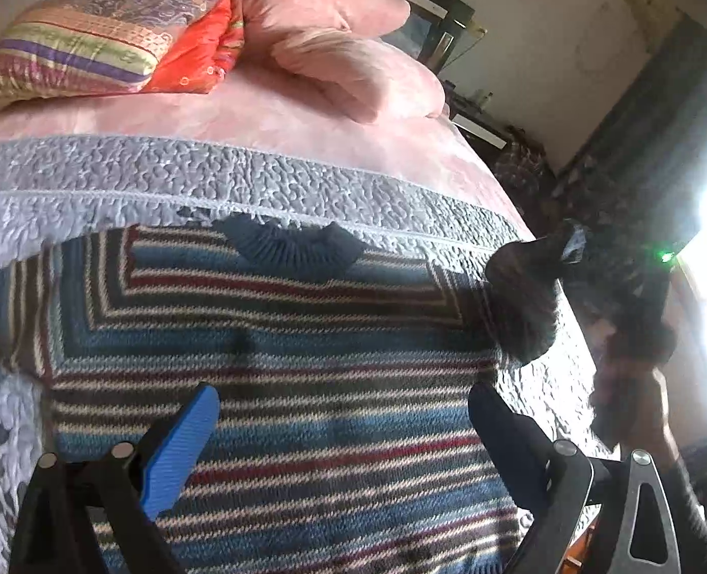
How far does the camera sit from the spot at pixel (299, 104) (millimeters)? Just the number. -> 662
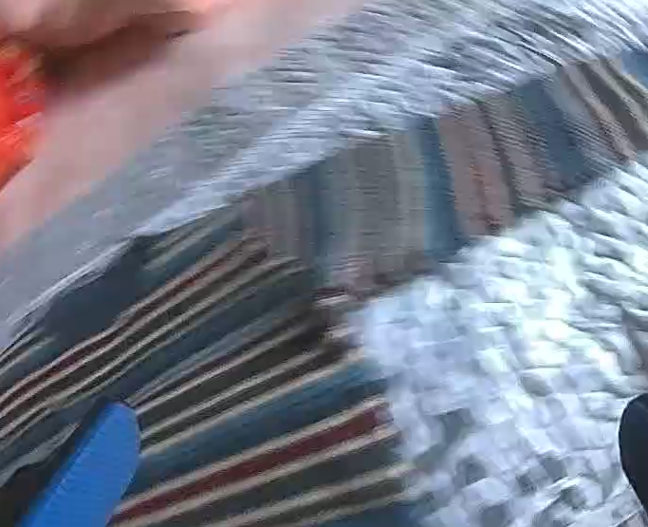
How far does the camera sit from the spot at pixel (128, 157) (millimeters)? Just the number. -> 734
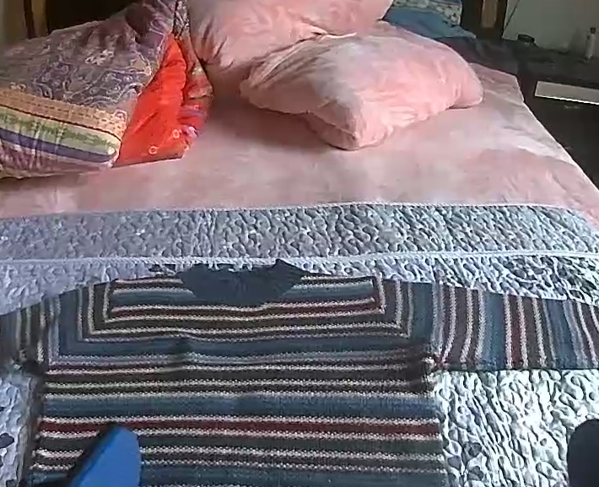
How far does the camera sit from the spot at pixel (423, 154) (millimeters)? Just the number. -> 1102
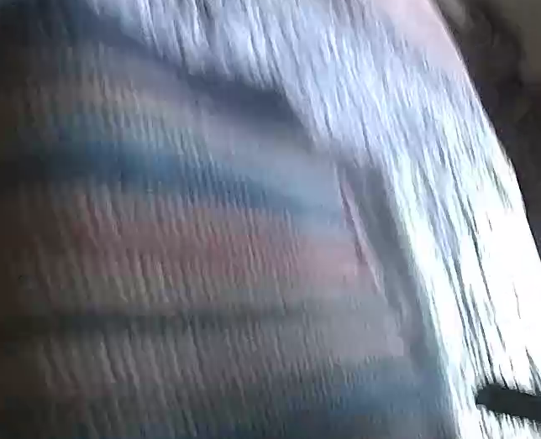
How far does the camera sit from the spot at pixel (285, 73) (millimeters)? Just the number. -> 394
